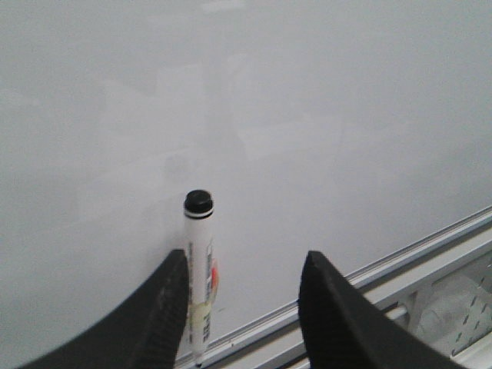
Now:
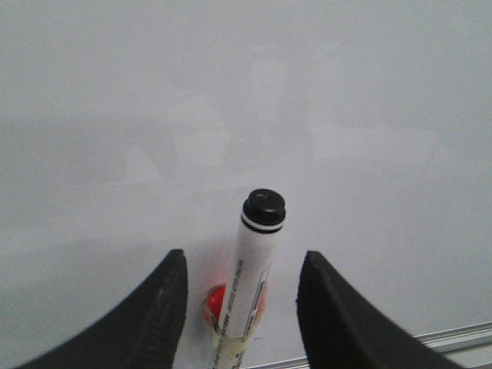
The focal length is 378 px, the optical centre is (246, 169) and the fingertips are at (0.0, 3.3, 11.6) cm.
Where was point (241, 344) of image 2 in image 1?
[206, 307]
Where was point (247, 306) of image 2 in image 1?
[203, 276]
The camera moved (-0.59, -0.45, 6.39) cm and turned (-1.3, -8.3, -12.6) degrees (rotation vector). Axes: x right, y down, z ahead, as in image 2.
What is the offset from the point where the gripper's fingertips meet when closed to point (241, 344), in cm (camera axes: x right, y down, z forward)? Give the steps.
Match in image 1: (206, 307)
Lens distortion: small
Without the rotation = (206, 307) rotated by (1.3, 8.3, 12.6) degrees = (233, 290)
Disparity in y = 290 − 344 = -54 px
Pixels from centre = 290 − 169 = 121 px
Depth = (focal length × move down − pixels from centre × move ahead) ÷ disparity = (378 × (-0.45) − 121 × 6.39) ÷ (-54) = (-170.1 − 773.19) ÷ (-54) = -943.29 ÷ (-54) = 17.5 cm
Right of the camera = (x − centre x) × depth ÷ focal length = (241 − 246) × 17.5 ÷ 378 = -0.2 cm
Down from the camera = (y − centre y) × depth ÷ focal length = (344 − 169) × 17.5 ÷ 378 = 8.1 cm
From the fingertips = (right, down, depth) − fingertips = (-0.2, 8.1, 17.5) − (0.0, 3.3, 11.6) = (-0.2, 4.8, 5.9) cm
If I closed now, would that point be between the fingertips? no
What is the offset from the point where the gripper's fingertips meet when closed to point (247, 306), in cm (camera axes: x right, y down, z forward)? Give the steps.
Match in image 1: (203, 276)
Lens distortion: small
Without the rotation = (203, 276) rotated by (1.3, 8.3, 12.6) degrees = (237, 260)
Disparity in y = 260 − 306 = -46 px
Pixels from centre = 260 − 169 = 91 px
Depth = (focal length × move down − pixels from centre × move ahead) ÷ disparity = (378 × (-0.45) − 91 × 6.39) ÷ (-46) = (-170.1 − 581.49) ÷ (-46) = -751.59 ÷ (-46) = 16.3 cm
Right of the camera = (x − centre x) × depth ÷ focal length = (247 − 246) × 16.3 ÷ 378 = 0.0 cm
Down from the camera = (y − centre y) × depth ÷ focal length = (306 − 169) × 16.3 ÷ 378 = 5.9 cm
From the fingertips = (right, down, depth) − fingertips = (0.0, 5.9, 16.3) − (0.0, 3.3, 11.6) = (0.0, 2.6, 4.7) cm
If I closed now, would that point be between the fingertips? no
